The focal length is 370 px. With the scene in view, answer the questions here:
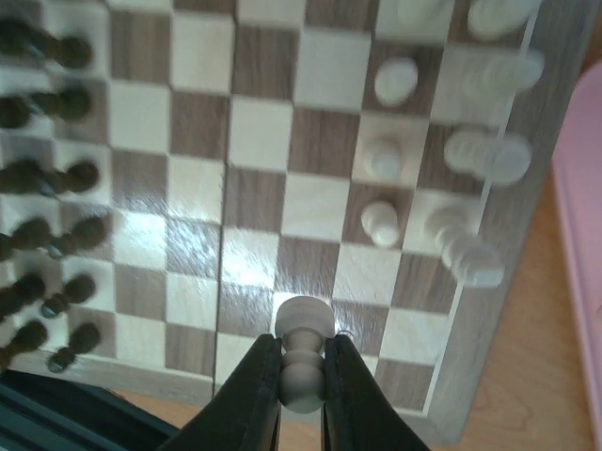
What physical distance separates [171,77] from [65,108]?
0.157 ft

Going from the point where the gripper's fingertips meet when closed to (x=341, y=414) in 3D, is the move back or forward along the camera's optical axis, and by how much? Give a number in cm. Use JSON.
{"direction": "back", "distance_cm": 3.8}

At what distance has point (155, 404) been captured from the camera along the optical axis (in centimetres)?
25.1

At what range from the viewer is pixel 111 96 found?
0.169 metres

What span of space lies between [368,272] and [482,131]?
8.2cm

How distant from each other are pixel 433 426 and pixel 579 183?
151 millimetres

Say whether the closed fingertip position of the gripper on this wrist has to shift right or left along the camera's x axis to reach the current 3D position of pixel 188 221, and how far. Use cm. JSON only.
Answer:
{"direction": "left", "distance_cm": 5.7}

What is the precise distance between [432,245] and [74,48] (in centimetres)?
18.4

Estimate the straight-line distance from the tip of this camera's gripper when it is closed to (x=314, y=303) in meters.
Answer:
0.014

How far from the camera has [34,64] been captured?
169mm

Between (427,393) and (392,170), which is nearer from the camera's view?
(392,170)

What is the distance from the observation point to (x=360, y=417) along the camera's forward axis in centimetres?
5.6

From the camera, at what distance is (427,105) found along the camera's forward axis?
0.518 ft

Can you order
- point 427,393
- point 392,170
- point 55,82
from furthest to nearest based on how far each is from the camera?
point 427,393, point 55,82, point 392,170

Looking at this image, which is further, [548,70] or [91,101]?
[91,101]

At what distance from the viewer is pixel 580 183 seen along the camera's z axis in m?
0.181

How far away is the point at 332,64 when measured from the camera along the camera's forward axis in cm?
15.6

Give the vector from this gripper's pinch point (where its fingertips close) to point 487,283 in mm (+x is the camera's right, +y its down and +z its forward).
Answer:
(61, -14, 26)

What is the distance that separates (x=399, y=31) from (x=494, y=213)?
0.091m

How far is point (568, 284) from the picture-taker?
188mm

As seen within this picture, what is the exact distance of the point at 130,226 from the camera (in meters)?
0.188

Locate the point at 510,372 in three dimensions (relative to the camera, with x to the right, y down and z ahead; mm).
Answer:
(125, 89, 219)

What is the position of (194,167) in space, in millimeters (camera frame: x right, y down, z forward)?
(-51, -27, 175)

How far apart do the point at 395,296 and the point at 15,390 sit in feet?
0.926

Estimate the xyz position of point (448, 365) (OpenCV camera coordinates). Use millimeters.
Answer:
(78, 74, 194)

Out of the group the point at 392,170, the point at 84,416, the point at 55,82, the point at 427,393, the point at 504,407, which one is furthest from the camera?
the point at 84,416

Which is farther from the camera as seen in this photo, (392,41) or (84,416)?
(84,416)
